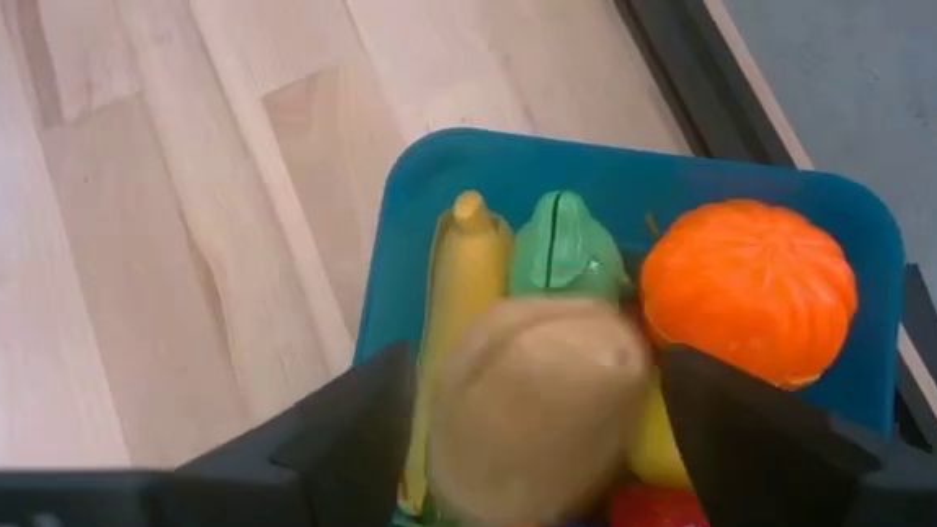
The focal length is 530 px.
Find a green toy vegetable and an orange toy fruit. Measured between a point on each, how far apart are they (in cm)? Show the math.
Green toy vegetable: pixel (565, 263), depth ≈ 13.3 cm
Orange toy fruit: pixel (746, 276), depth ≈ 12.2 cm
Offset across the image ≈ 4.1 cm
Depth offset = 13.3 - 12.2 = 1.1 cm
Straight-line distance = √(offset across the image² + depth offset²) = √(4.1² + 1.1²) = 4.2 cm
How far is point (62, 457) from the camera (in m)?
0.198
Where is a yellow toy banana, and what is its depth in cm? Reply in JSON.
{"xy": [475, 237], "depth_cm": 14.7}
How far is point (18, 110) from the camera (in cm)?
22.2
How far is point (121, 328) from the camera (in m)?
0.204
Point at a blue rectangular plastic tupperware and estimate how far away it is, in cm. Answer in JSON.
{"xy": [630, 185], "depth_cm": 13.5}
